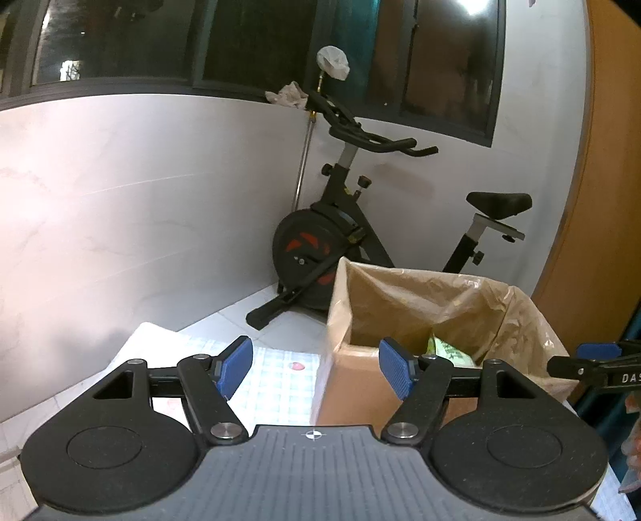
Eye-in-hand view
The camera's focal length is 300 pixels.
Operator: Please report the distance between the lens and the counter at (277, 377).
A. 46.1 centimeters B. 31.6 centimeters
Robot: A.
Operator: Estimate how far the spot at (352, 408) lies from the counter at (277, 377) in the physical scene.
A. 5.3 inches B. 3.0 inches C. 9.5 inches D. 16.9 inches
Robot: C.
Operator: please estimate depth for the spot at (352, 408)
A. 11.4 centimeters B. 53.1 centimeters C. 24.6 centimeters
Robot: C.
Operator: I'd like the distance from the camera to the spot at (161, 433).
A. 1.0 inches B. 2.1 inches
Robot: B.
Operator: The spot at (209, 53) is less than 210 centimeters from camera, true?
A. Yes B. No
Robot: A.
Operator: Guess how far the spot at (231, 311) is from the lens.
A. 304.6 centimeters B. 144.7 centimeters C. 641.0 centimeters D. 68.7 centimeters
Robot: B.
